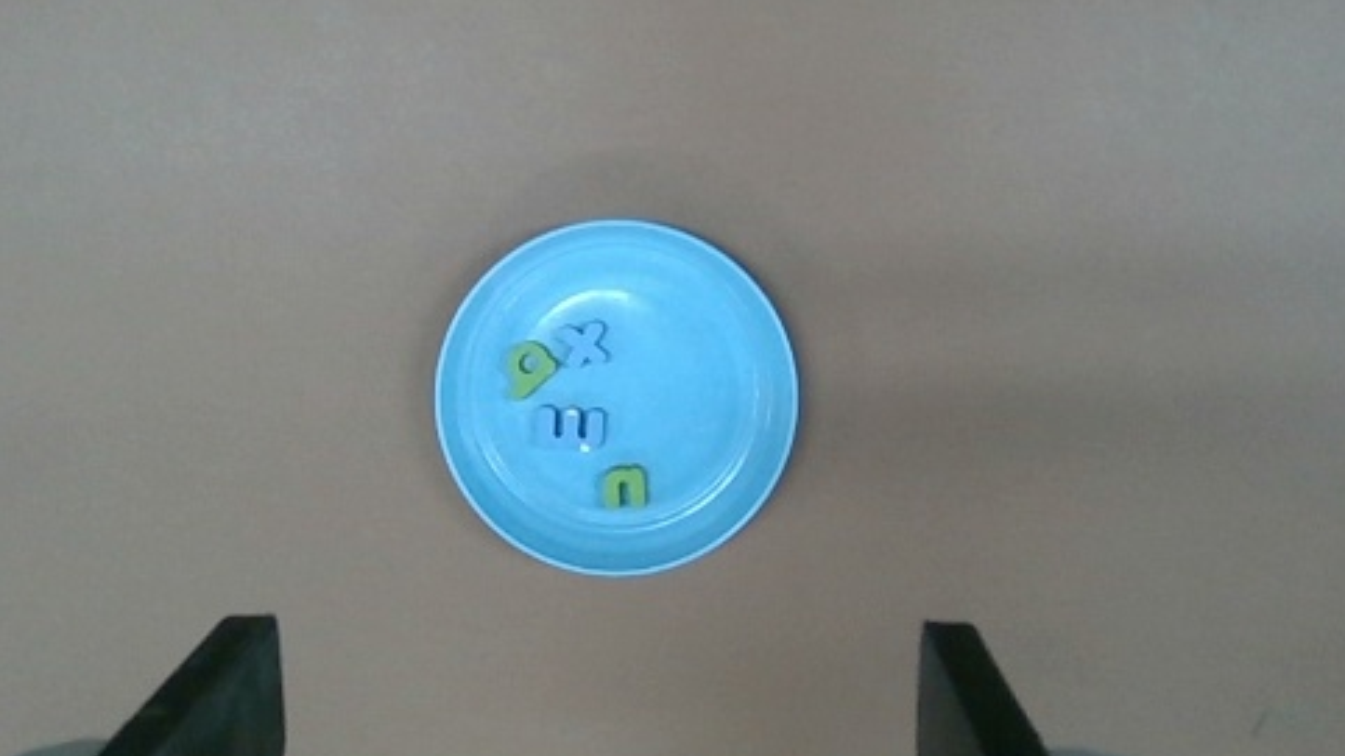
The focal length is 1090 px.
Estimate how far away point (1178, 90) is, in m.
0.613
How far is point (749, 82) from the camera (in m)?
0.607
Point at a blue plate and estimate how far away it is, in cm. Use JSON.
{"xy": [618, 394], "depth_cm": 61.5}
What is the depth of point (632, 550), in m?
0.612
